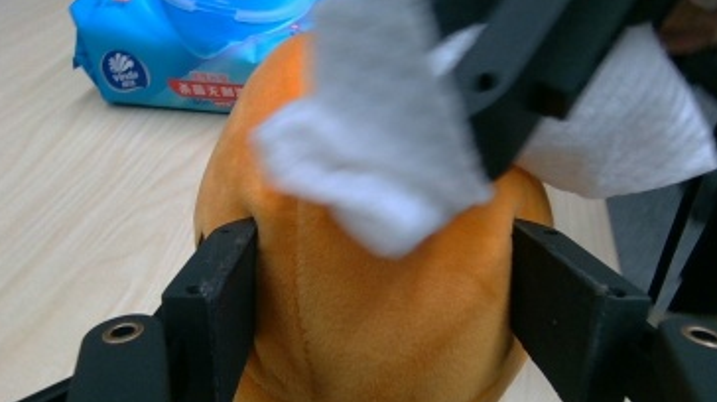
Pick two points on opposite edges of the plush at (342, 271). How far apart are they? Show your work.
Actual size ~ 8.3 cm
Edge pixels: (203, 183), (511, 378)
Apparent size = sqrt((511 - 203)**2 + (378 - 183)**2) = 365 px
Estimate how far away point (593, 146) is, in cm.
9.0
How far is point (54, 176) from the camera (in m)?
0.261
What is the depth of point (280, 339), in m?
0.084
